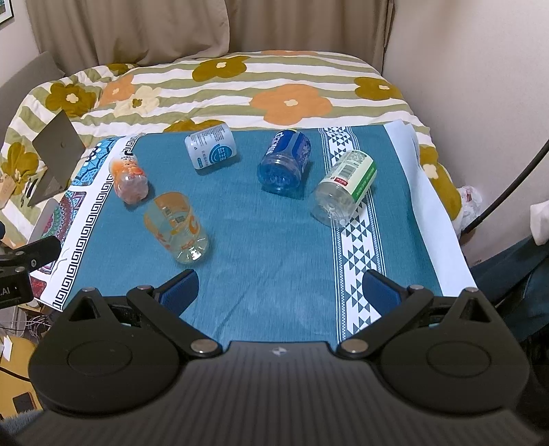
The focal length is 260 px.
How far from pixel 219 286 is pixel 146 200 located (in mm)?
202

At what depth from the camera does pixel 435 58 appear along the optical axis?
0.75 meters

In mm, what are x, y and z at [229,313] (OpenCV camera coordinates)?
(-59, 120, 288)

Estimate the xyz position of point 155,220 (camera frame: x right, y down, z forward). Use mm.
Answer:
(-143, 8, 274)

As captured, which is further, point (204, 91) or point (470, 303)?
point (204, 91)

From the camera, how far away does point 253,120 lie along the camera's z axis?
811 millimetres

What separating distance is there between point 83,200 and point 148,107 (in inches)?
27.78

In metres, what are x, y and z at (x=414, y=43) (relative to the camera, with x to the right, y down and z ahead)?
(0.629, -0.788, 0.862)

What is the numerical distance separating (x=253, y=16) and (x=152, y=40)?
2.045ft

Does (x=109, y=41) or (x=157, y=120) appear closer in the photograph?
(x=157, y=120)

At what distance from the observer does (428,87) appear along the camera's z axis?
0.87m

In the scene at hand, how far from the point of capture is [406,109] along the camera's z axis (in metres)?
0.79

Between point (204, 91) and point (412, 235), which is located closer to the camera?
point (412, 235)

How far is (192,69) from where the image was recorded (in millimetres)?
1046

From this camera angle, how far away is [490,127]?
567mm

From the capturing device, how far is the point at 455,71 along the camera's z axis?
660mm

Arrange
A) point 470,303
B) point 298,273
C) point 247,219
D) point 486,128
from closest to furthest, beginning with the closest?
point 470,303 < point 298,273 < point 247,219 < point 486,128

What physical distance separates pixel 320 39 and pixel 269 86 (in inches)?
25.45

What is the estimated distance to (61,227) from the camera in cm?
35.5

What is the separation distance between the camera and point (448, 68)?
27.41 inches

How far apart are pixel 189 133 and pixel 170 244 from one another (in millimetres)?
295

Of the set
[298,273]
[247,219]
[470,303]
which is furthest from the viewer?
[247,219]

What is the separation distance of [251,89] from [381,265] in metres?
0.86
